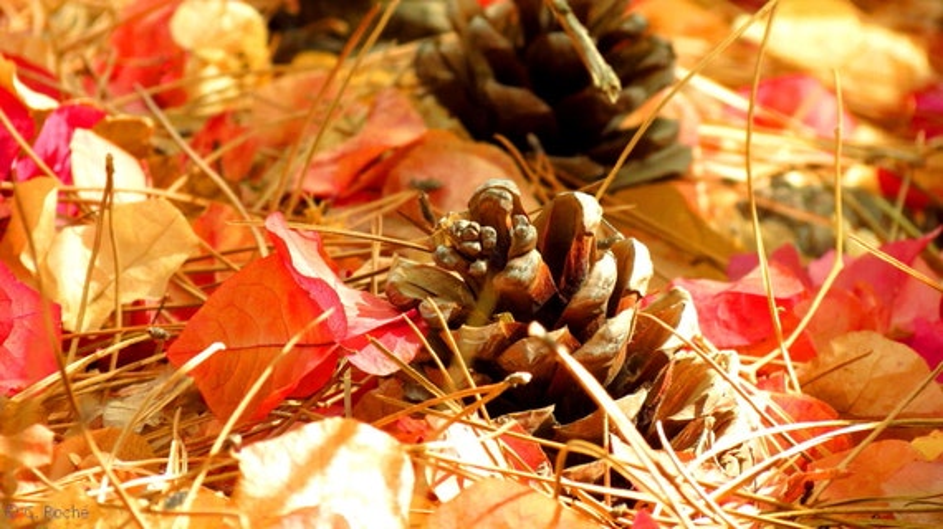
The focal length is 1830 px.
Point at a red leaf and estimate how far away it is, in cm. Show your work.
Position in the image: (262, 338)
Endpoints: (192, 376), (336, 295)
Size in the image = sqrt((336 - 192)^2 + (376 - 295)^2) = 165 px
Physical size: about 3.6 cm
Distance from the camera = focal length * physical size / size in the image = 1830 * 3.6 / 165 = 39.9 cm
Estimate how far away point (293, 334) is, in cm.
39.6
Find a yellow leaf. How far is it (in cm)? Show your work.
Position in the image: (133, 266)
Endpoints: (53, 298), (186, 220)
Size in the image = sqrt((186 - 53)^2 + (298 - 220)^2) = 154 px
Physical size: about 3.7 cm
Distance from the camera = focal length * physical size / size in the image = 1830 * 3.7 / 154 = 44.0 cm
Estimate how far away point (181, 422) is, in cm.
41.1
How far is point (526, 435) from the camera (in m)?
0.382
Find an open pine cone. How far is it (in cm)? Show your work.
Position in the image: (573, 309)
Endpoints: (437, 237), (732, 415)
Size in the image = sqrt((732 - 437)^2 + (415 - 237)^2) = 345 px
Physical size: about 7.4 cm
Distance from the camera = focal length * physical size / size in the image = 1830 * 7.4 / 345 = 39.3 cm
